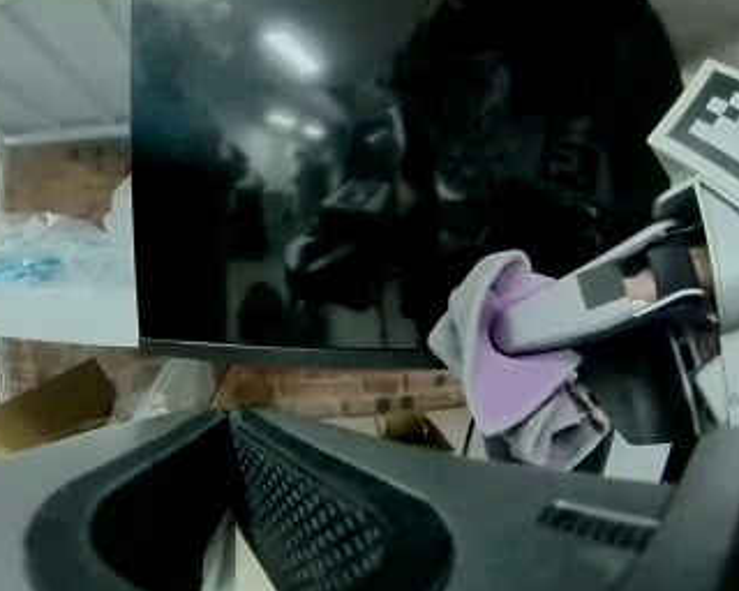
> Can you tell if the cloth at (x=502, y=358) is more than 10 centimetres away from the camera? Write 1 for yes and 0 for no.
1
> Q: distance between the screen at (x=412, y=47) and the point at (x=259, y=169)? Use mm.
The distance is about 143 millimetres.
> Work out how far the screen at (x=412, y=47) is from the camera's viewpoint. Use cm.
Maybe 22.4 centimetres.
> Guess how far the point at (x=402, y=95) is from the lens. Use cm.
The point at (x=402, y=95) sits about 23.0 centimetres away.
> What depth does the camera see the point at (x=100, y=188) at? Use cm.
Its depth is about 77.5 centimetres.
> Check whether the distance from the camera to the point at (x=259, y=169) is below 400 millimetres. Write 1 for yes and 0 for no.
1
